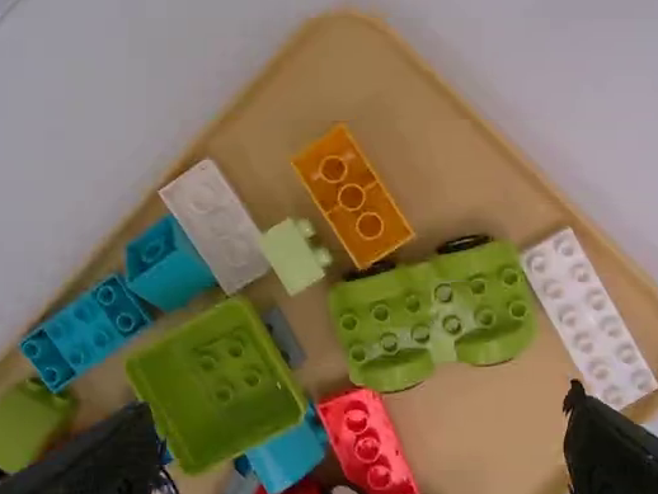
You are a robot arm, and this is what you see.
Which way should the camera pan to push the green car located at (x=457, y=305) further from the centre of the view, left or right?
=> left
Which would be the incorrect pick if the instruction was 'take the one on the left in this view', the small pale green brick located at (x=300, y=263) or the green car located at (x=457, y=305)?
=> the green car
